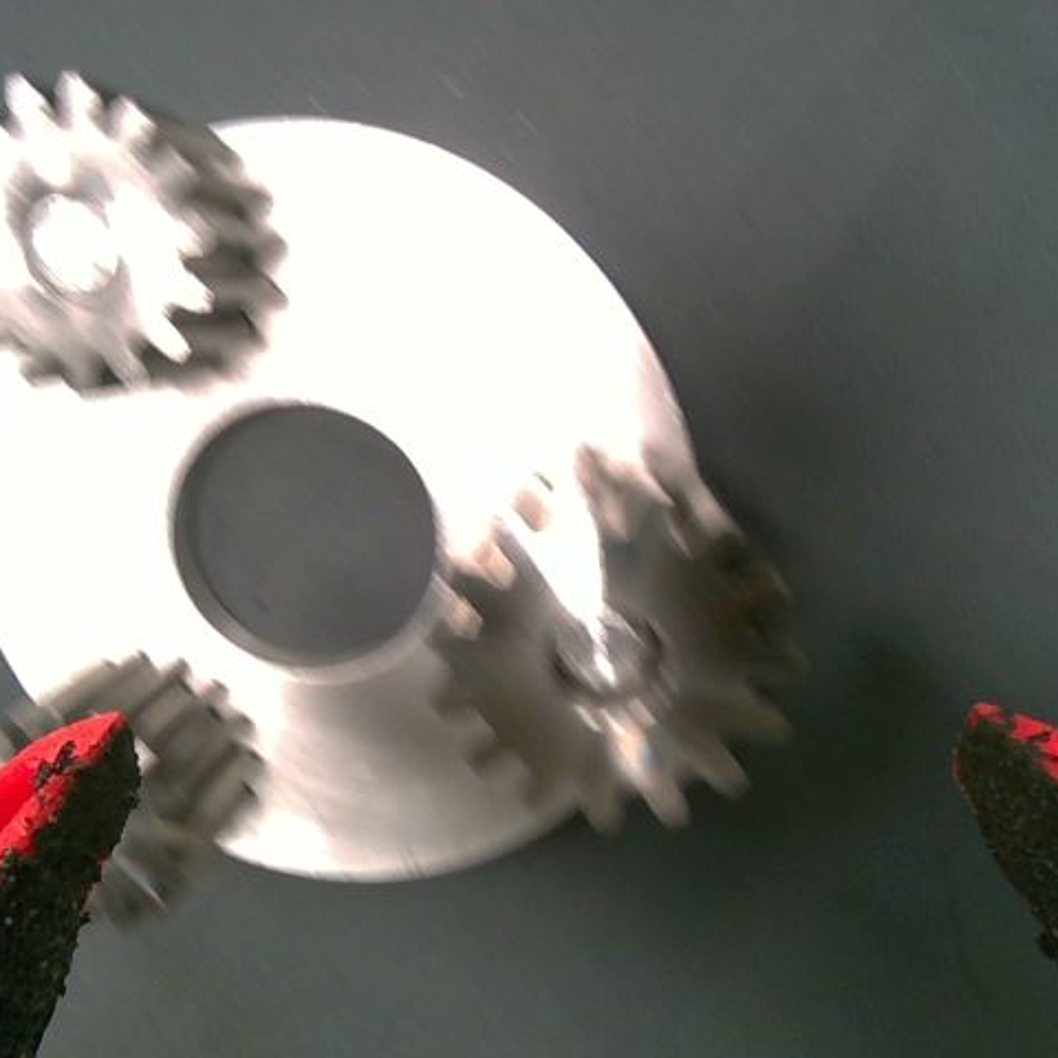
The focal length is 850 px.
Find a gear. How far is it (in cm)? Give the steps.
Location: (117, 247)
Edge pixels: (50, 373), (152, 115)
Size in pixels = √((152 − 50)² + (373 − 115)²) = 277 px
True size ≈ 4.0 cm
Depth = focal length × true size ÷ size in pixels = 850 × 4.0 ÷ 277 = 12.3 cm
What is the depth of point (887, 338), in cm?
13.3
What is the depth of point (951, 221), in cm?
12.8
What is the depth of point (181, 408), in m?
0.146
